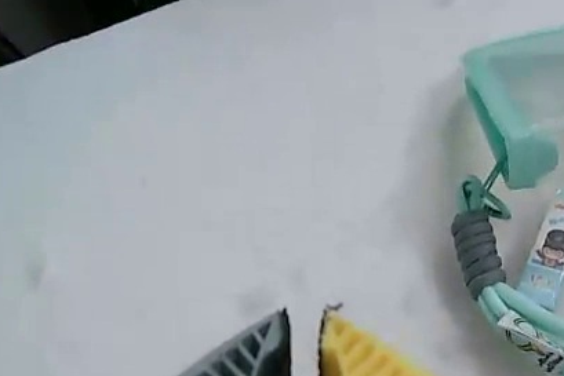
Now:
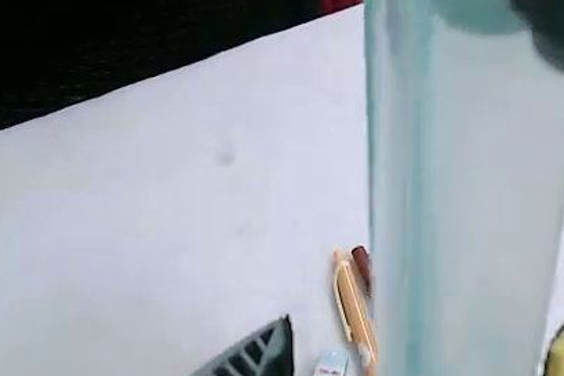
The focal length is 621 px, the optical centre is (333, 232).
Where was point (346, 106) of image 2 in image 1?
out of view
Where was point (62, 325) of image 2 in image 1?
[266, 166]
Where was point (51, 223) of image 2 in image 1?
[260, 72]
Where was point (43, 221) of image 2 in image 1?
[252, 69]
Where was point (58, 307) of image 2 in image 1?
[263, 149]
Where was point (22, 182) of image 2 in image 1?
[235, 35]
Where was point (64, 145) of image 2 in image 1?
[277, 0]
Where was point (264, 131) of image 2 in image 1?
out of view
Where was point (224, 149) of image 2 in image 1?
out of view
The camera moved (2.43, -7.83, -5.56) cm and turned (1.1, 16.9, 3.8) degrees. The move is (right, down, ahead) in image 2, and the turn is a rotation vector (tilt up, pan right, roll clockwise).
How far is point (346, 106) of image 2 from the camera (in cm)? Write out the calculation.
Match in image 1: out of view, so can't triangulate
Depth by eye ≈ 46.3 cm
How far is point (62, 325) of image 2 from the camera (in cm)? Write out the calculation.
Match in image 1: (266, 166)
Lens distortion: small
With the camera's turn undone = (266, 166) rotated by (-1.1, -16.9, -3.8) degrees = (65, 185)
Parallax in y = 185 - 325 = -140 px
Pixels from centre = 185 - 232 = -47 px
Depth = (focal length × move down - pixels from centre × move ahead) / parallax = (621 × (-7.83) - (-47) × (-5.56)) / (-140) = (-4862.43 - 261.32) / (-140) = -5123.75 / (-140) = 36.6 cm
